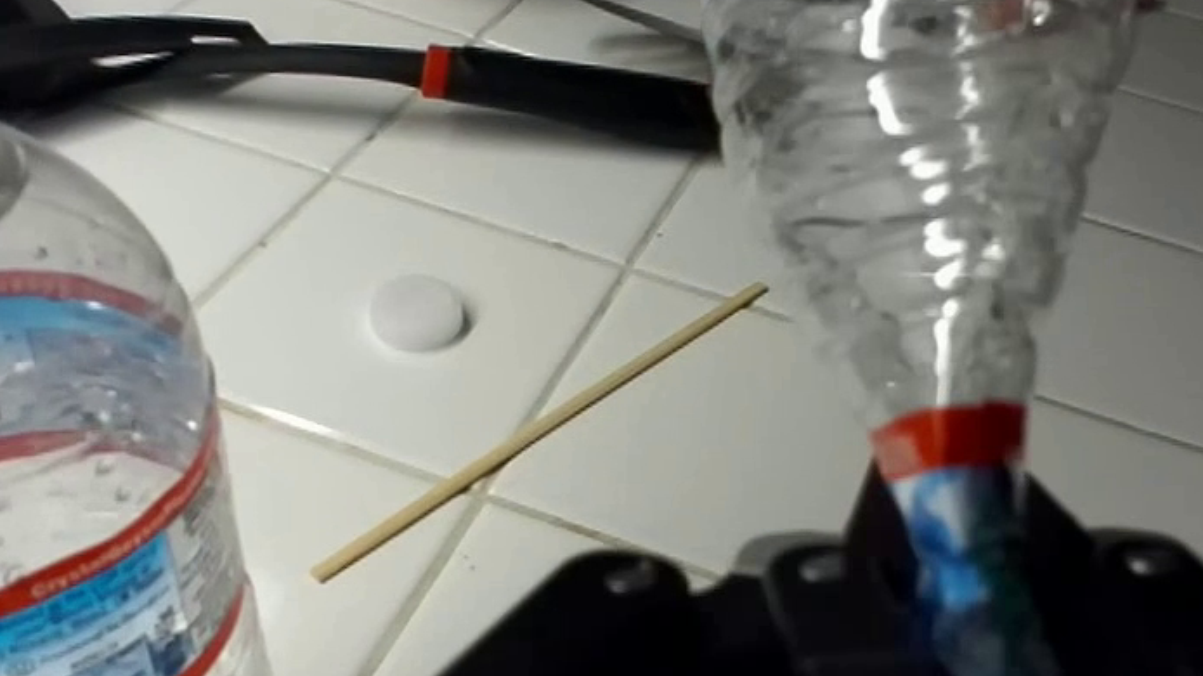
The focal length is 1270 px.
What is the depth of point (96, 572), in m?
0.164
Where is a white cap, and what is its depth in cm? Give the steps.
Position in the image: (418, 314)
Edges: (368, 313), (470, 313)
Span in pixels = 470 − 368 = 102 px
True span ≈ 3.3 cm
Distance from the camera = focal length × true span / span in pixels = 1270 × 3.3 / 102 = 41.1 cm
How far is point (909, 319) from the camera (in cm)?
14.1
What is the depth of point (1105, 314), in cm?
45.7
